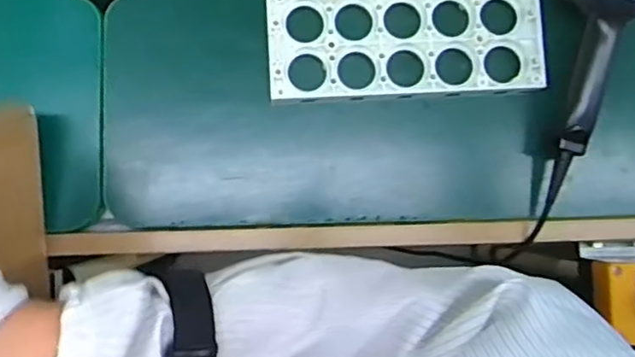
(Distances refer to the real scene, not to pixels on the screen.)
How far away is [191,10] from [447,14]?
0.748 feet

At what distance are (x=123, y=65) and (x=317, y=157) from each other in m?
0.190

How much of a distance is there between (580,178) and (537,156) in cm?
4.1

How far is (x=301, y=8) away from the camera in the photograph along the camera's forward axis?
55.2cm

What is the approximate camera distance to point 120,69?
55.9 centimetres

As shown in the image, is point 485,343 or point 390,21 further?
point 390,21

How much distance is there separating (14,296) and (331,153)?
31.0cm

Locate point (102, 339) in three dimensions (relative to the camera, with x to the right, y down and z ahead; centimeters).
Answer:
(-10.4, 7.8, 31.3)

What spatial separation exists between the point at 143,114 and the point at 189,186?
0.075 m

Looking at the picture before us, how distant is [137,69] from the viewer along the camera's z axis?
56.0cm

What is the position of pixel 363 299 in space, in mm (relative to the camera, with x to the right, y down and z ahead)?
(26, 69, 372)

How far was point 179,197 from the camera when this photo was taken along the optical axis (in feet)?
1.825

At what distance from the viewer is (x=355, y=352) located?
14.51 inches

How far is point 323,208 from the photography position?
56.1 centimetres

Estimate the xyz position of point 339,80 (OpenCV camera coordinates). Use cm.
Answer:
(1.9, -8.4, 54.7)

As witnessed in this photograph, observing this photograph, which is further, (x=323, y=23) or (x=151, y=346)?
(x=323, y=23)

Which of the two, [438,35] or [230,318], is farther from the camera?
[438,35]

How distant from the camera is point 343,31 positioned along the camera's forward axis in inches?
22.20

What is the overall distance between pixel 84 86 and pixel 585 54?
42.7cm

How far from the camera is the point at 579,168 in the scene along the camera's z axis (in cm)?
56.6

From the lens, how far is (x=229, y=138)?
553 millimetres
